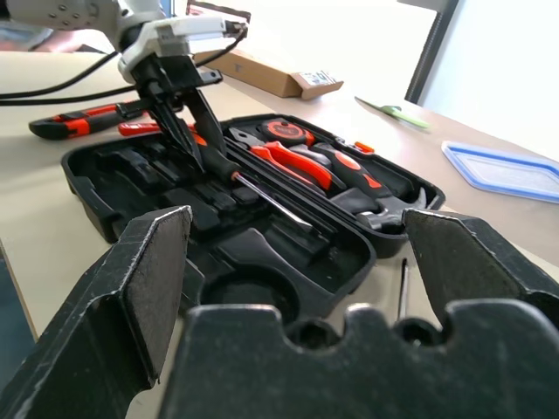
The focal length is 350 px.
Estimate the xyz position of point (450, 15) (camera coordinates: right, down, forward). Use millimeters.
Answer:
(480, -528, 935)

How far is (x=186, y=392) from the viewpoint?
4.3 cm

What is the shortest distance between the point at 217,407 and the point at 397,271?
245 millimetres

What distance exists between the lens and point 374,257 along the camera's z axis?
0.25m

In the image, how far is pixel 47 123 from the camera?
1.141 feet

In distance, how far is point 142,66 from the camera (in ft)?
0.96

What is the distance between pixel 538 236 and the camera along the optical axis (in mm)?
364

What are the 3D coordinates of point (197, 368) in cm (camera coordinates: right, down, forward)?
(-1.1, 2.2, 4.6)

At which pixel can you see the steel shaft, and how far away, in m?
(270, 199), 0.289 m

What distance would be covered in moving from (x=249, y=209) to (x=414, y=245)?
0.19 metres

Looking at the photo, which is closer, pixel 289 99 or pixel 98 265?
pixel 98 265

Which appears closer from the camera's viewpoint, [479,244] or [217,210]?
[479,244]

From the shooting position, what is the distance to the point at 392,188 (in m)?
0.36

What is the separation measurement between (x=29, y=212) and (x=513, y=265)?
1.006ft

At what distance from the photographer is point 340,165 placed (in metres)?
0.36

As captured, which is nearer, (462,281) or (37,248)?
(462,281)

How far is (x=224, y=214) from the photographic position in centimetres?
27.0

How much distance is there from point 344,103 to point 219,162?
0.46 m
